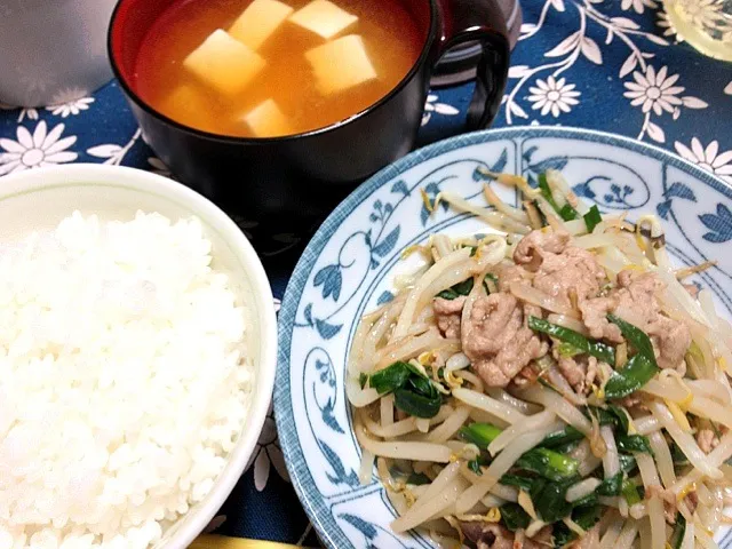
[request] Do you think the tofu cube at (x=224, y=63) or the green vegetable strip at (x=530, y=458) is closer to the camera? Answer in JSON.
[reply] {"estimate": "green vegetable strip"}
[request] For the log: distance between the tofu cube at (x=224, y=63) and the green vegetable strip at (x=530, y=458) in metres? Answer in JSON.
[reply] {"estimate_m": 0.165}
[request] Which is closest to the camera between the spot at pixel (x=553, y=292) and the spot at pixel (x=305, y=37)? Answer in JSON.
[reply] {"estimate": "spot at pixel (x=553, y=292)"}
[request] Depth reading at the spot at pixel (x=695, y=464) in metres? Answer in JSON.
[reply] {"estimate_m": 0.308}
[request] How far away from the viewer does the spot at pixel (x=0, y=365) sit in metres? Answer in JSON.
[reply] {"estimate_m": 0.307}
